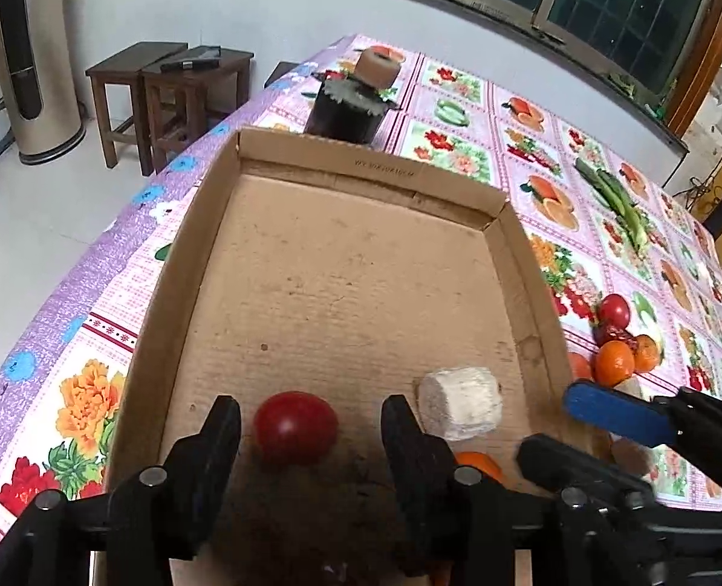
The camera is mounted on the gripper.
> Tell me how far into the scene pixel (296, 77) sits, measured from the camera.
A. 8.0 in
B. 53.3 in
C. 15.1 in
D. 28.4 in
C. 15.1 in
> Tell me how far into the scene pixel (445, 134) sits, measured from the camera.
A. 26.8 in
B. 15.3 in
B. 15.3 in
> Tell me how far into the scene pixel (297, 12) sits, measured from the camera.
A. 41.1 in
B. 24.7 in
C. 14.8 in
A. 41.1 in
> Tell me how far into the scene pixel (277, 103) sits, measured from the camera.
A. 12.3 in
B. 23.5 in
A. 12.3 in
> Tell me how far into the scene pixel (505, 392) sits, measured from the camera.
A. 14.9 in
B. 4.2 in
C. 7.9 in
C. 7.9 in
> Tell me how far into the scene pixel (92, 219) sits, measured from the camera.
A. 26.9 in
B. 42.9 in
B. 42.9 in
